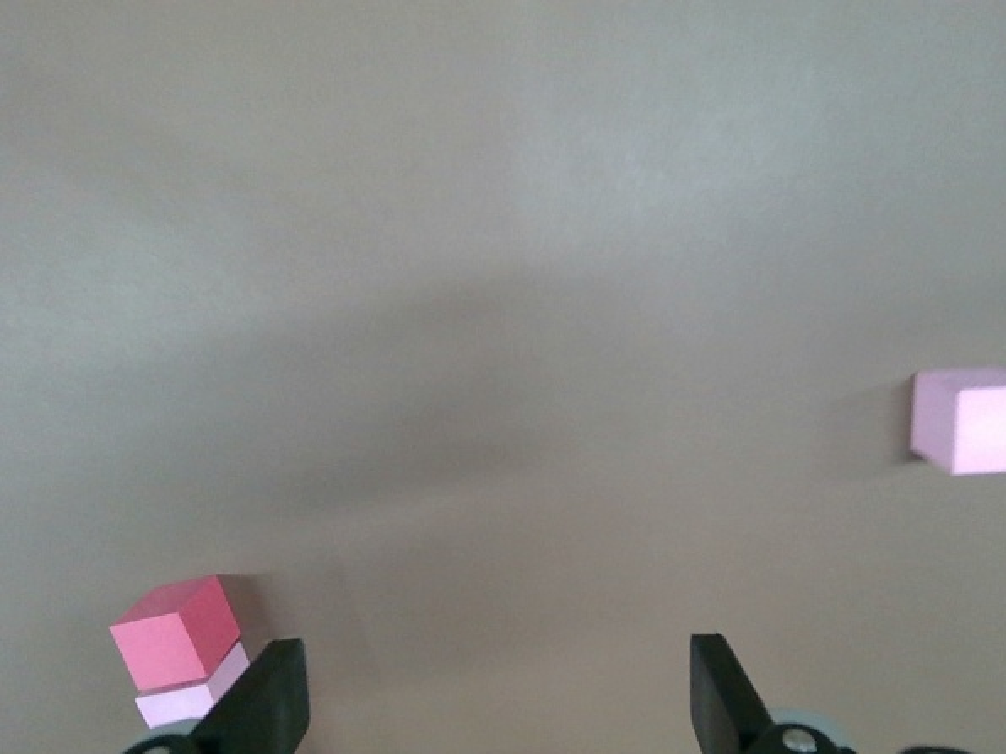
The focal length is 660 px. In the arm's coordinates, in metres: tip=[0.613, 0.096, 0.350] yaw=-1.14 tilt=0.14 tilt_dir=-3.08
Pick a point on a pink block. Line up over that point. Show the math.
Pink block: at (976, 417)
Where the gripper would land: (548, 372)
Error right in the picture: about 0.298 m
Error up in the picture: about -0.022 m
Picture right, in the arm's axes = (cos(yaw), sin(yaw)) = (cos(-1.14), sin(-1.14)) = (0.418, -0.909)
Picture up, in the arm's axes = (-sin(yaw), cos(yaw)) = (0.909, 0.418)
Move = error right * picture right + error up * picture up = 0.298 * (0.418, -0.909) + (-0.022) * (0.909, 0.418) = (0.105, -0.280) m
Target = tip + move = (0.613, 0.096) + (0.105, -0.280) = (0.718, -0.184) m
Length of the move = sqrt(0.105^2 + (-0.280)^2) = 0.299 m
Lined up to begin with (within 0.02 m)? 0.299 >= 0.02, so no
